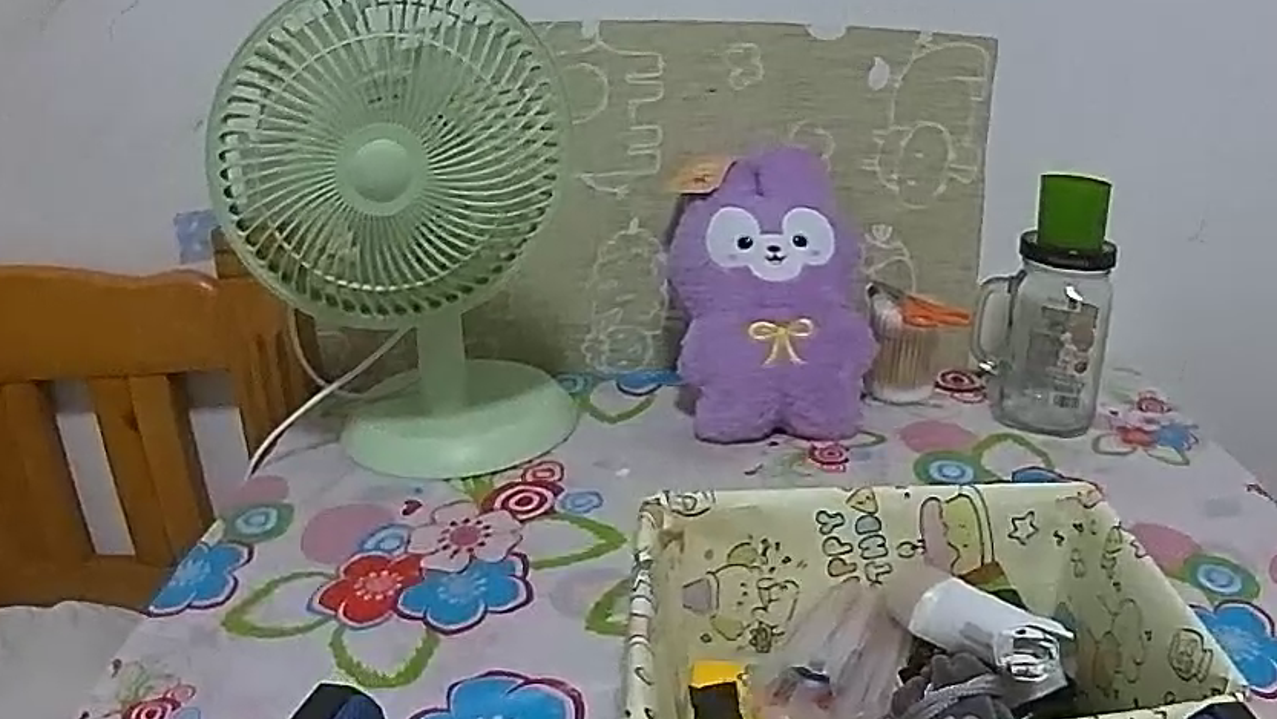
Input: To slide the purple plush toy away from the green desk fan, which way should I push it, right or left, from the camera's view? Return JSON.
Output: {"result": "right"}
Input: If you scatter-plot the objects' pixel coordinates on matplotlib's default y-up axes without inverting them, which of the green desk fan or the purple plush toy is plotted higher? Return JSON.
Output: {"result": "the purple plush toy"}
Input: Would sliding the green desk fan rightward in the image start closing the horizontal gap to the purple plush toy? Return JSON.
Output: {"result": "yes"}
